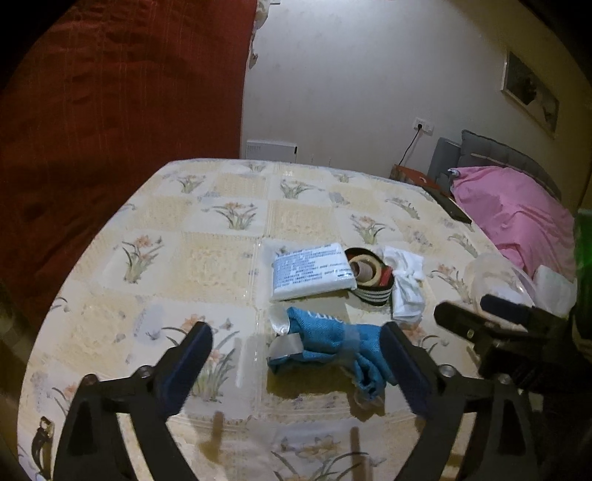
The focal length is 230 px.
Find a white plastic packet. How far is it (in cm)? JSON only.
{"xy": [321, 269], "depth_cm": 21.3}
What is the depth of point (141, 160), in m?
0.539
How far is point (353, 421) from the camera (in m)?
0.142
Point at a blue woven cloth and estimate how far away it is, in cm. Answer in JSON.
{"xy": [329, 339], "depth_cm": 15.1}
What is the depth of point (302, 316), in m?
0.162
